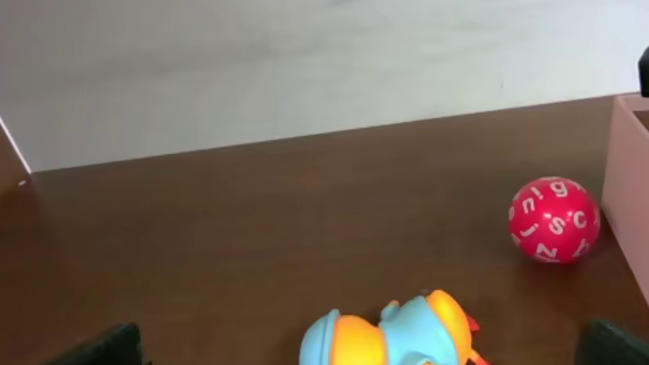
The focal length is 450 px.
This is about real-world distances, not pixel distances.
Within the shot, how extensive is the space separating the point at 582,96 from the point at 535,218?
1.186 feet

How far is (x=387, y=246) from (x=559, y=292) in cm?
14.3

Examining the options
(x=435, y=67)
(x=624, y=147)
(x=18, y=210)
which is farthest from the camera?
(x=18, y=210)

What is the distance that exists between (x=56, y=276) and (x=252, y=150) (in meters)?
0.278

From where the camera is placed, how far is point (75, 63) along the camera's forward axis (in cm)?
65.0

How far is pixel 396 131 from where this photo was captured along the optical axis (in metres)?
0.604

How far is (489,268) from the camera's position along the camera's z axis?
340mm

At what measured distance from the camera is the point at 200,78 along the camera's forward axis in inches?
24.97

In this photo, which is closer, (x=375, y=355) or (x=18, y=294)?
(x=375, y=355)

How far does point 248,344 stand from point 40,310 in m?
0.215

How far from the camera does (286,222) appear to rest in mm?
460

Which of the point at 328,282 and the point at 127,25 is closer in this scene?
the point at 328,282

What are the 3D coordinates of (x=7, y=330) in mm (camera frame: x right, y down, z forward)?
(-266, 126, 403)

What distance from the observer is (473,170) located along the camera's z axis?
47.1 centimetres

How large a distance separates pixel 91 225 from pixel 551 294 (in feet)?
1.611

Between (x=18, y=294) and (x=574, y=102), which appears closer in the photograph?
(x=18, y=294)

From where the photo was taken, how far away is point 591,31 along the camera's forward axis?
536 mm

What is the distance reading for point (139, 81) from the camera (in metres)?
0.649

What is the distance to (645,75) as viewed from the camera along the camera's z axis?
9.58 inches

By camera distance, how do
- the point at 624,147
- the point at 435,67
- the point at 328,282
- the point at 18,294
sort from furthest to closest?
the point at 435,67 > the point at 18,294 > the point at 328,282 > the point at 624,147

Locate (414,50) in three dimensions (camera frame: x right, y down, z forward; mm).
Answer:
(118, -171, 577)

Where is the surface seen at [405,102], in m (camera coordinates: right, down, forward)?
(0.111, -0.110, 0.612)

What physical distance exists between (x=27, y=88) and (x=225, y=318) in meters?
0.530
